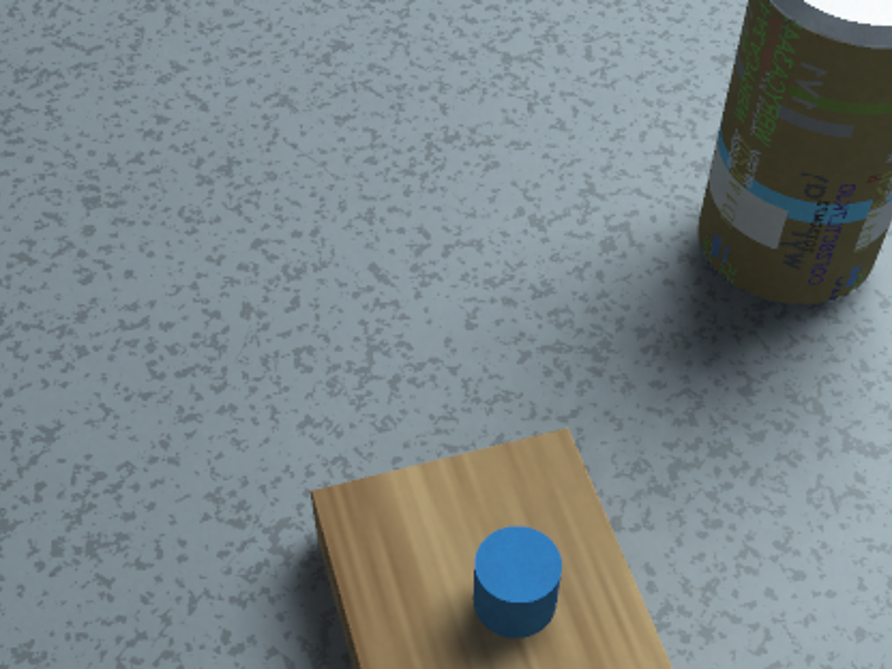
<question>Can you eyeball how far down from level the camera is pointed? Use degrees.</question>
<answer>50</answer>
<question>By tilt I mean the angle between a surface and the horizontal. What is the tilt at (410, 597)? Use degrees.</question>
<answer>0</answer>
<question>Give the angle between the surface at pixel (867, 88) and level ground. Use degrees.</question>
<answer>90</answer>
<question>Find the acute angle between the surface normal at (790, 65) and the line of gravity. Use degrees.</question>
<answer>90</answer>
